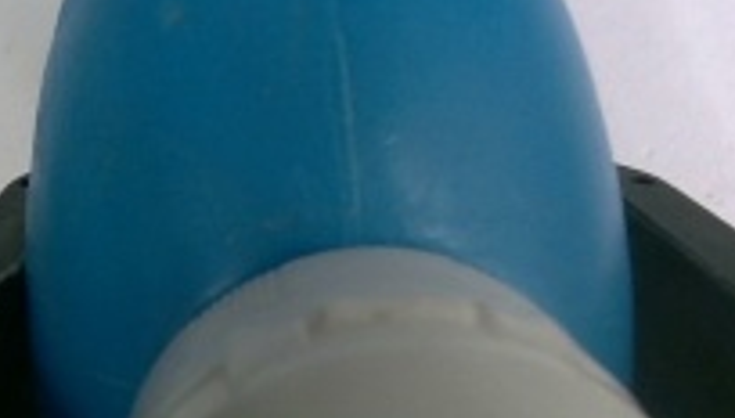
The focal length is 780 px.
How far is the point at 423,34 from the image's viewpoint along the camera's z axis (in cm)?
7.2

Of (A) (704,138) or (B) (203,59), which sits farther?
(A) (704,138)

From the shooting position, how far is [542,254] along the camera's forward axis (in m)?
0.073

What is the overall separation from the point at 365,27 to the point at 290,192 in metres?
0.017

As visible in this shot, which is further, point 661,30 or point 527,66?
point 661,30

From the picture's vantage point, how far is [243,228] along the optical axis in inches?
2.62

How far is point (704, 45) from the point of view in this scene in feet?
0.773

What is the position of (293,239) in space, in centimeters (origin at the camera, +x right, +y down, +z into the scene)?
(-0.6, 0.3, 6.6)

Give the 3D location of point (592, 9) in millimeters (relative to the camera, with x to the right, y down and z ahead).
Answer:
(62, -56, 227)

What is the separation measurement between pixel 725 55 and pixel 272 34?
0.663 feet

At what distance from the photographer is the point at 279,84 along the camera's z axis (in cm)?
6.9

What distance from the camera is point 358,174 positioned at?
6.8cm

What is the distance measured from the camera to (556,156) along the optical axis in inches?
3.00

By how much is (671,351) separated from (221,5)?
0.060 meters

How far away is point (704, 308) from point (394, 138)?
0.039 metres

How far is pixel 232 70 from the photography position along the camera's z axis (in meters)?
0.069

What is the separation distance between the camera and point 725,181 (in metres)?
0.247

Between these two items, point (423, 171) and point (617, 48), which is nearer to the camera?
point (423, 171)

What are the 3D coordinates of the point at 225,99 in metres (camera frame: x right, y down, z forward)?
(-0.013, -0.010, 0.069)
